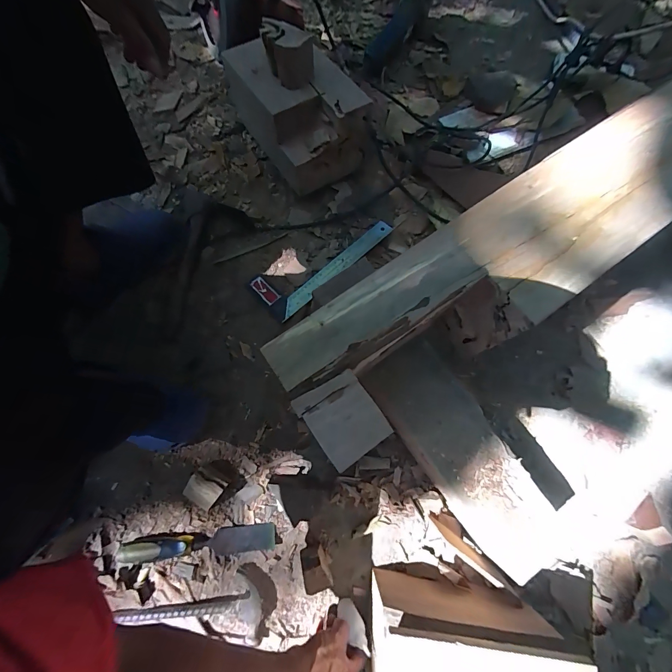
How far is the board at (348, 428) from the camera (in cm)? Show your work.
Edge pixels: (319, 386), (367, 453)
True size: about 7.4 cm
Size in the image = sqrt((367 - 319)^2 + (453 - 386)^2) = 82 px
Focal length: about 320 px
Distance from the camera = focal length * true size / size in the image = 320 * 7.4 / 82 = 28.9 cm
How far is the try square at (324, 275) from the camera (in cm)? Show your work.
Edge pixels: (271, 311), (382, 221)
True size: about 29.4 cm
Size in the image = sqrt((382 - 271)^2 + (311 - 221)^2) = 143 px
Distance from the camera = focal length * true size / size in the image = 320 * 29.4 / 143 = 65.8 cm
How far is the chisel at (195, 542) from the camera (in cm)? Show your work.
Edge pixels: (114, 554), (277, 535)
True size: about 26.7 cm
Size in the image = sqrt((277 - 114)^2 + (554 - 535)^2) = 164 px
Distance from the camera = focal length * true size / size in the image = 320 * 26.7 / 164 = 52.1 cm
